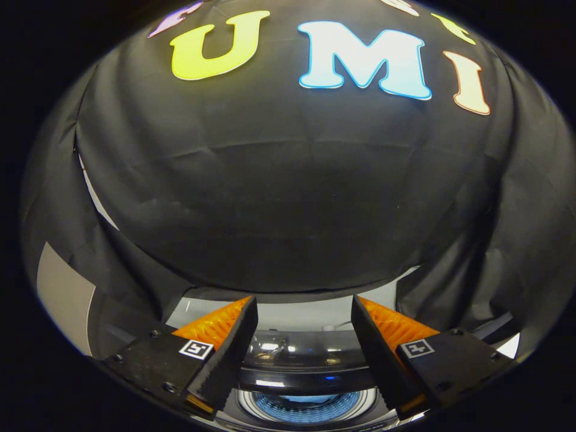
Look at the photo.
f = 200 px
Measured from the camera, the surface at x=323, y=102 is four hundred ten millimetres away.
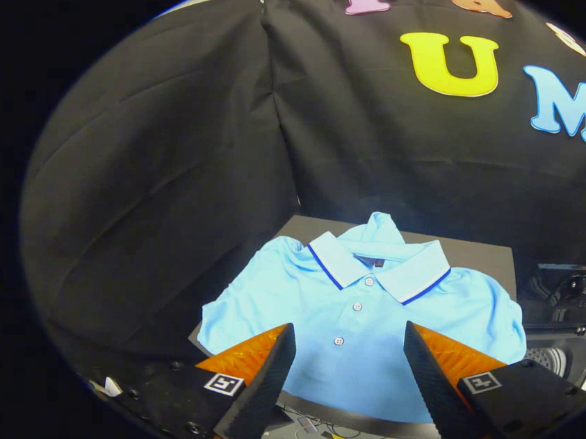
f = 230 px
Measured from the camera, the light blue polo shirt at x=354, y=319 is two hundred twelve millimetres away.
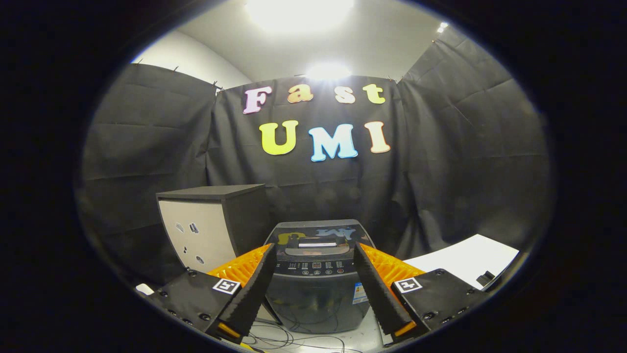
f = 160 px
Measured from the camera, the grey cabinet at x=210, y=225 is three hundred ninety-six millimetres away.
